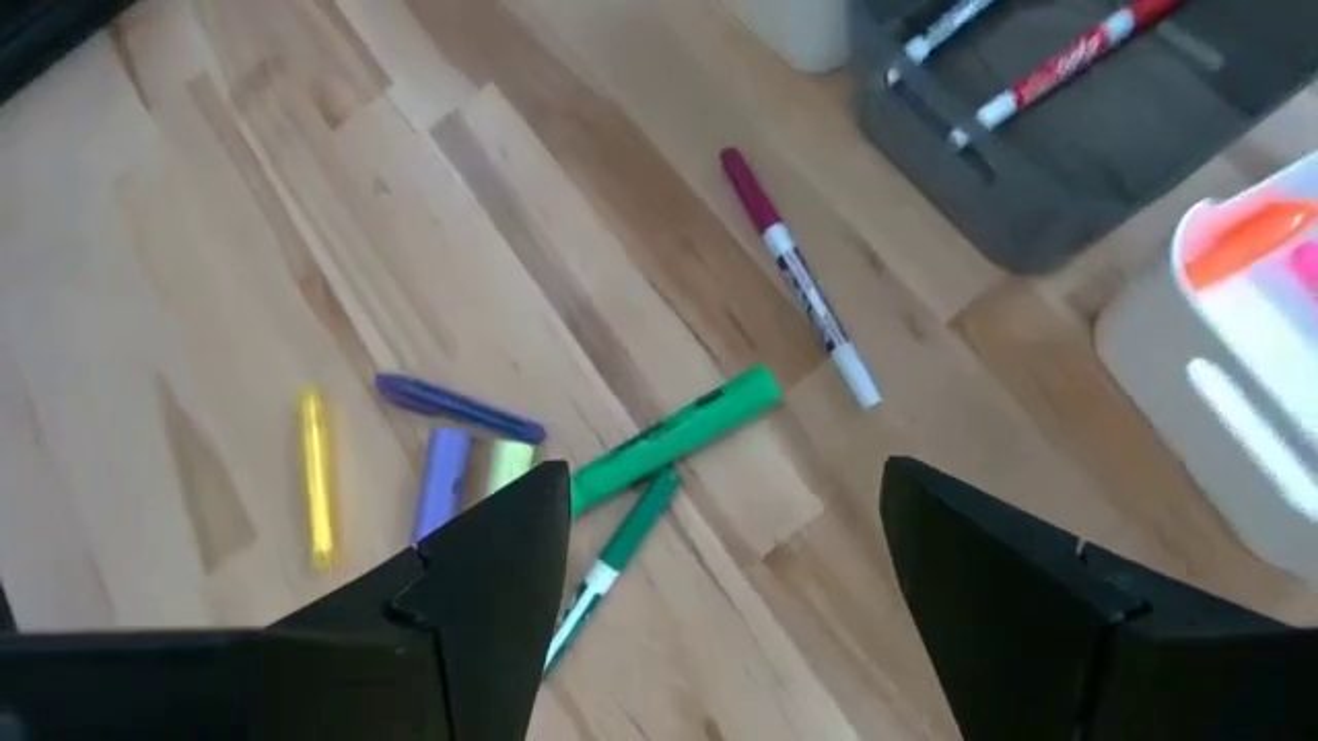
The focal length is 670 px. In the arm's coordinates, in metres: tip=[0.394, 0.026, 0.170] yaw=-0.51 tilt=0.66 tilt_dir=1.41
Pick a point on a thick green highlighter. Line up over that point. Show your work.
Thick green highlighter: pixel (734, 404)
Going straight down, the gripper lands at: (807, 521)
Offset right in the picture ≈ -0.026 m
Offset up in the picture ≈ 0.047 m
Picture right, in the arm's axes = (cos(yaw), sin(yaw)) = (cos(-0.51), sin(-0.51)) = (0.873, -0.488)
Picture up, in the arm's axes = (-sin(yaw), cos(yaw)) = (0.488, 0.873)
Move = offset right × picture right + offset up × picture up = -0.026 × (0.873, -0.488) + 0.047 × (0.488, 0.873) = (0.000, 0.054) m
Target = tip + move = (0.394, 0.026) + (0.000, 0.054) = (0.394, 0.080) m
Distance to move = √(0.000² + 0.054²) = 0.054 m
Lined up to begin with (within 0.02 m)? 0.054 ≥ 0.02, so no
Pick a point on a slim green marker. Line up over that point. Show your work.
Slim green marker: pixel (651, 505)
Going straight down, the gripper lands at: (807, 521)
Offset right in the picture ≈ -0.064 m
Offset up in the picture ≈ 0.006 m
Picture right, in the arm's axes = (cos(yaw), sin(yaw)) = (cos(-0.51), sin(-0.51)) = (0.873, -0.488)
Picture up, in the arm's axes = (-sin(yaw), cos(yaw)) = (0.488, 0.873)
Move = offset right × picture right + offset up × picture up = -0.064 × (0.873, -0.488) + 0.006 × (0.488, 0.873) = (-0.053, 0.036) m
Target = tip + move = (0.394, 0.026) + (-0.053, 0.036) = (0.341, 0.062) m
Distance to move = √((-0.053)² + 0.036²) = 0.064 m
Lined up to begin with (within 0.02 m)? 0.064 ≥ 0.02, so no
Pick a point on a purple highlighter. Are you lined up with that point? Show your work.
Purple highlighter: pixel (449, 441)
Going straight down, the gripper lands at: (807, 521)
Offset right in the picture ≈ -0.156 m
Offset up in the picture ≈ 0.035 m
Picture right, in the arm's axes = (cos(yaw), sin(yaw)) = (cos(-0.51), sin(-0.51)) = (0.873, -0.488)
Picture up, in the arm's axes = (-sin(yaw), cos(yaw)) = (0.488, 0.873)
Move = offset right × picture right + offset up × picture up = -0.156 × (0.873, -0.488) + 0.035 × (0.488, 0.873) = (-0.119, 0.107) m
Target = tip + move = (0.394, 0.026) + (-0.119, 0.107) = (0.275, 0.133) m
Distance to move = √((-0.119)² + 0.107²) = 0.160 m
Lined up (within 0.02 m)? 0.160 ≥ 0.02, so no
